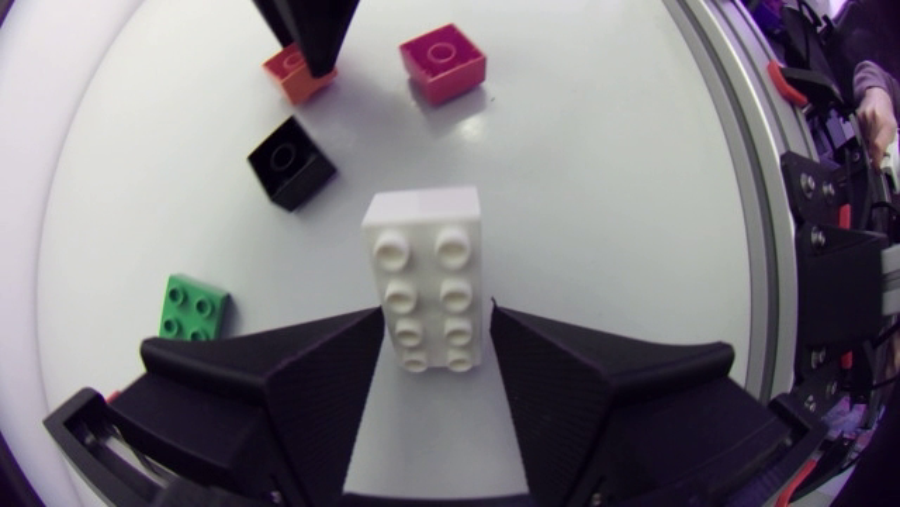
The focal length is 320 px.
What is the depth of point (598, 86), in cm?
14.8
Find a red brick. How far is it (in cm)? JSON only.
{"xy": [443, 62], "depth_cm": 13.5}
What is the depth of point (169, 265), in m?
0.150
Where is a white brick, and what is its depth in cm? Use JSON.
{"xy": [421, 282], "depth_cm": 10.6}
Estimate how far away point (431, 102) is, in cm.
14.7
